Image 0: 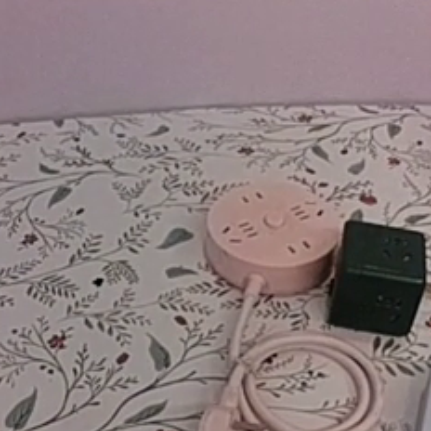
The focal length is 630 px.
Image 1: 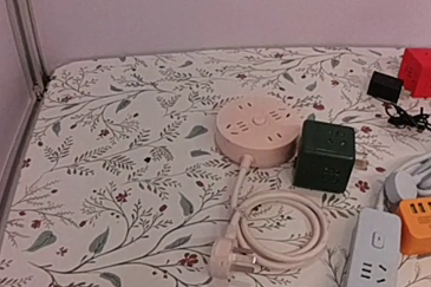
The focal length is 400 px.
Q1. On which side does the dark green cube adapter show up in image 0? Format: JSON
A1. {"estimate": "right"}

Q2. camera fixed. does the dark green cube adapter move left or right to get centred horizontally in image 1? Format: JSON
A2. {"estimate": "left"}

